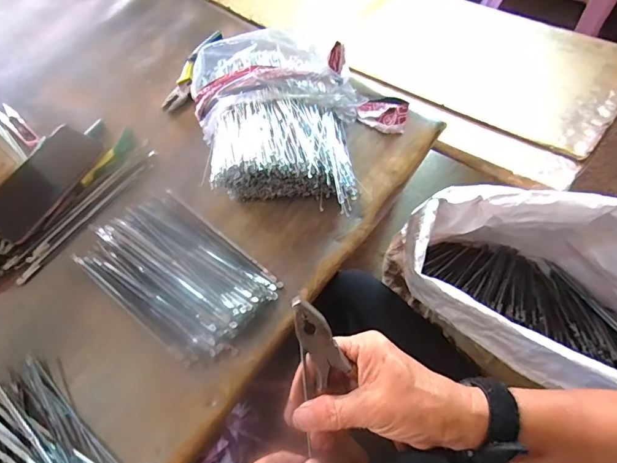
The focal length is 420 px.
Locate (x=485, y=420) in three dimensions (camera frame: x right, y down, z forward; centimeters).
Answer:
(11.9, 12.7, 28.4)

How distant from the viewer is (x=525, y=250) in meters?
0.799

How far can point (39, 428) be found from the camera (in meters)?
0.380

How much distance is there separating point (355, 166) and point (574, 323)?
0.446 metres

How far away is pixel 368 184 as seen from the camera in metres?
0.516

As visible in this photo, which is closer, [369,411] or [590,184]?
[369,411]

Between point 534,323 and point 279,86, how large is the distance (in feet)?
1.725

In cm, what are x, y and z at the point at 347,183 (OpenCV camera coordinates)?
(4.3, -5.3, 46.6)

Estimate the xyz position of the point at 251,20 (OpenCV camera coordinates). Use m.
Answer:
(-0.132, -0.484, 0.952)

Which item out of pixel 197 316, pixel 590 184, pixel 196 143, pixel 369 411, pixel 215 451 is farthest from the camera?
pixel 590 184

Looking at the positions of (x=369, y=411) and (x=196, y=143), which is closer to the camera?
(x=369, y=411)

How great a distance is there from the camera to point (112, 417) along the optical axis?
1.311 feet

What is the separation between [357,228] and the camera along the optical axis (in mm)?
492

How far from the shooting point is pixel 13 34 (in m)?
0.630

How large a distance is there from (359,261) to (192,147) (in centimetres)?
74.8

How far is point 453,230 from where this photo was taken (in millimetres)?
611

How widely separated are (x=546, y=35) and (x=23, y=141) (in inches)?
38.49

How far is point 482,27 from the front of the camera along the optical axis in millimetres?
976

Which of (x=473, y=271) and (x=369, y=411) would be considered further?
(x=473, y=271)

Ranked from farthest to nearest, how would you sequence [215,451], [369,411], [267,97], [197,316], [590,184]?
[590,184]
[215,451]
[267,97]
[197,316]
[369,411]

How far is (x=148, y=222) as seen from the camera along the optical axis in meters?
0.467

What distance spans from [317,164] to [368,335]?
209 mm

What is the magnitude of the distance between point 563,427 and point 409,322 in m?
0.302
